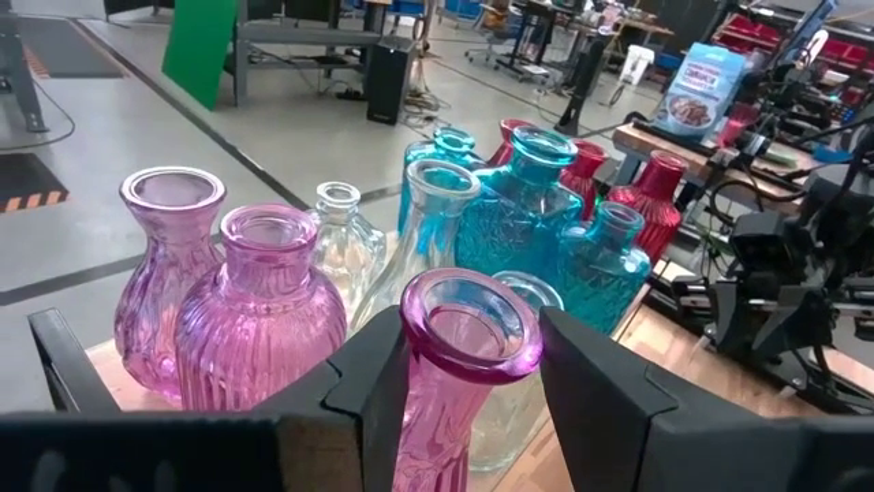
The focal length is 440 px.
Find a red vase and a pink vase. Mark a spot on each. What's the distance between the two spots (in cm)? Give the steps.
Red vase: at (647, 196), depth ≈ 33.9 cm
Pink vase: at (171, 196), depth ≈ 17.3 cm
Gap across the image ≈ 26.7 cm
Depth gap = 33.9 - 17.3 = 16.6 cm
Distance = √(gap across the image² + depth gap²) = √(26.7² + 16.6²) = 31.4 cm
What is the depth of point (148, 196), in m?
0.168
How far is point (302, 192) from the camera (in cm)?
235.0
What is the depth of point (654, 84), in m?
5.602
